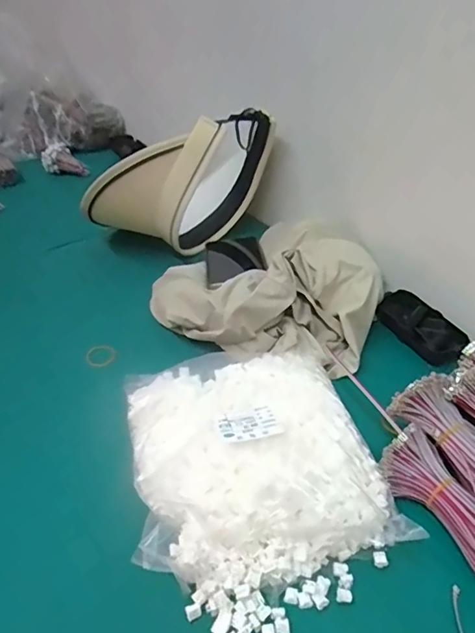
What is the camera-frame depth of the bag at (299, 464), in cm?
41.8
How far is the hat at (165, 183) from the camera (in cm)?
67.4
